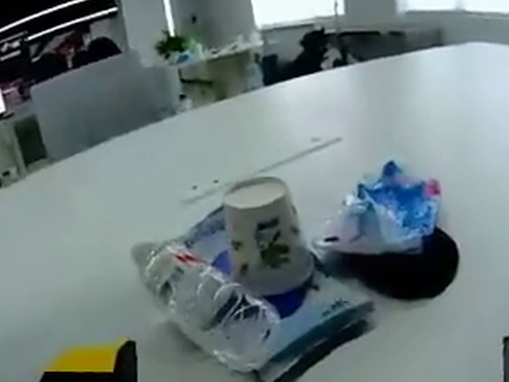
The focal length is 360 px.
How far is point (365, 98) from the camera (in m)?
0.858
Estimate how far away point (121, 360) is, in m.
0.086
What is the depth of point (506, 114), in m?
0.648
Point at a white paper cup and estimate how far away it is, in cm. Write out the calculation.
Position in the image: (267, 248)
Edges: (229, 248), (297, 225)
Size in pixels = √((297 − 229)² + (248 − 225)²) = 72 px
Real size ≈ 5.8 cm
Distance = focal length × real size / size in pixels = 360 × 5.8 / 72 = 29.0 cm
